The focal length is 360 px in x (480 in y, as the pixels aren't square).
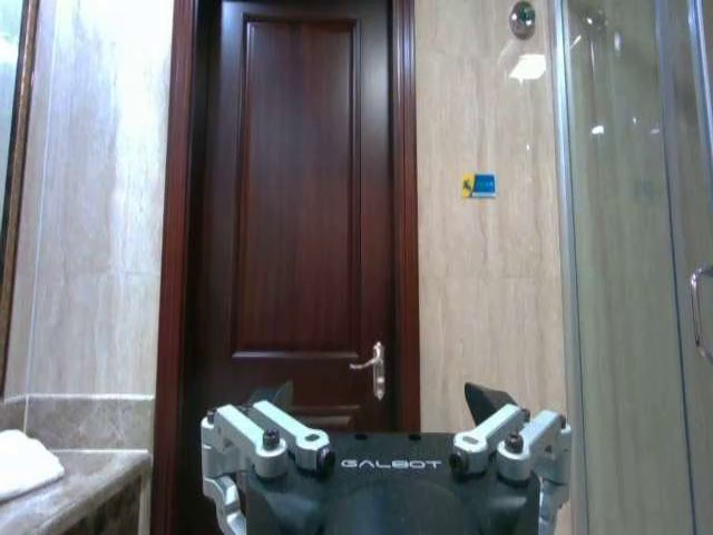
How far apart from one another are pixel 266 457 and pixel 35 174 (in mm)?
1405

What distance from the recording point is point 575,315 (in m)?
1.145

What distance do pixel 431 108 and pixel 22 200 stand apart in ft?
4.171

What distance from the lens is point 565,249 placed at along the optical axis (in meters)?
1.196

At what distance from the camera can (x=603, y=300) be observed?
104.9cm

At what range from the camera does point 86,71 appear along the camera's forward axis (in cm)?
116.2

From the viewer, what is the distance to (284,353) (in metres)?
1.210

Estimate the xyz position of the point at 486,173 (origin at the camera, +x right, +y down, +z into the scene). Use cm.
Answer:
(42.3, -24.8, 122.2)

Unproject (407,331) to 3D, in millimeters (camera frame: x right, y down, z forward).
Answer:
(145, 138, 1128)

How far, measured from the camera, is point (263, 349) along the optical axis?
1.211m

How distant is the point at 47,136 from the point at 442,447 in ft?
4.812

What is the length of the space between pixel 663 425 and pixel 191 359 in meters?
1.274

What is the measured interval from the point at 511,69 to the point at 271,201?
2.972ft

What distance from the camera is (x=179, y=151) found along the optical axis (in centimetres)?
114.0

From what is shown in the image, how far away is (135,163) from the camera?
115.0cm

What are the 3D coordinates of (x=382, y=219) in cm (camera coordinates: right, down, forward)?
(7.8, -13.9, 127.3)

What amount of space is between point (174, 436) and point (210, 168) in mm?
653

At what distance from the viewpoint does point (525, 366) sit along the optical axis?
1160 millimetres
